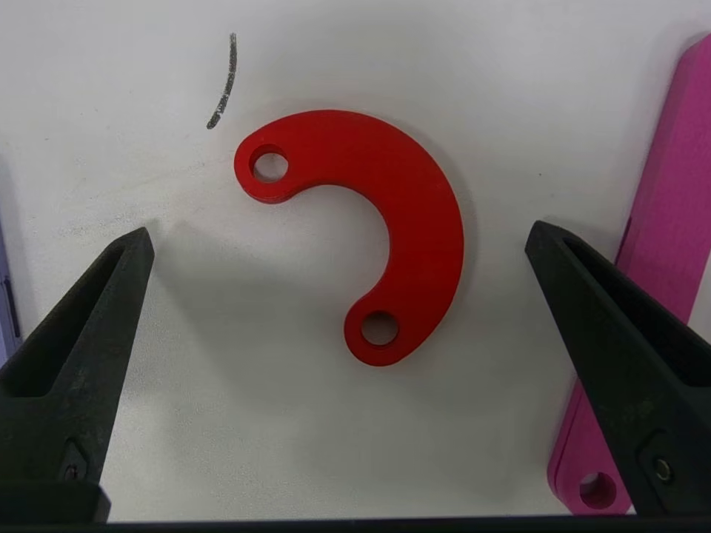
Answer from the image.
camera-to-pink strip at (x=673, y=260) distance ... 12.5 centimeters
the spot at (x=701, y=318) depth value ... 13.2 centimeters
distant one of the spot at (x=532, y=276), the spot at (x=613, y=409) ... the spot at (x=532, y=276)
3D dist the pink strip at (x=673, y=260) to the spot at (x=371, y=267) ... 7.4 centimeters
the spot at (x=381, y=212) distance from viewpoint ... 12.3 centimeters
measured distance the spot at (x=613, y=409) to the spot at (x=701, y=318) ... 6.0 centimeters
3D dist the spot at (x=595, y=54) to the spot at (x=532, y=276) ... 6.2 centimeters
